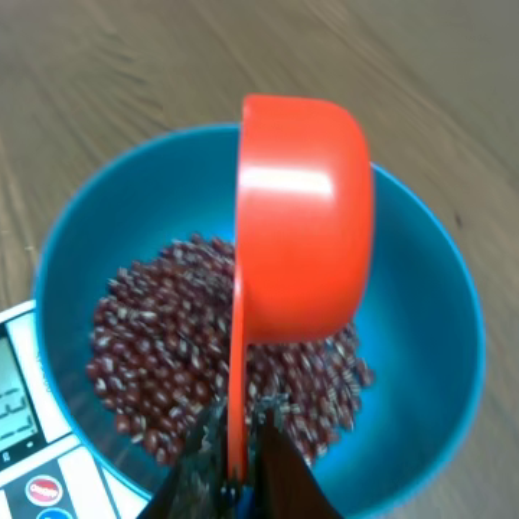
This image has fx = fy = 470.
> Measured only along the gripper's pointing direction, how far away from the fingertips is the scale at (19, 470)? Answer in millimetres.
72
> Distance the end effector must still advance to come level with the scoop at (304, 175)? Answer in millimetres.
20
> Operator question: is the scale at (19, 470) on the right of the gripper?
No
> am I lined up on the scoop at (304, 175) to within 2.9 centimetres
No
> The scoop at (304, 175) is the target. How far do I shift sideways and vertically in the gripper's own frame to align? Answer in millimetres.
11 to the right, then 47 up
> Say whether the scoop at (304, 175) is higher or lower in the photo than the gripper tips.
Higher
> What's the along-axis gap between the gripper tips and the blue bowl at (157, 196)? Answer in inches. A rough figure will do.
6
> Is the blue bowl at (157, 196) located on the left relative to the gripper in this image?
Yes
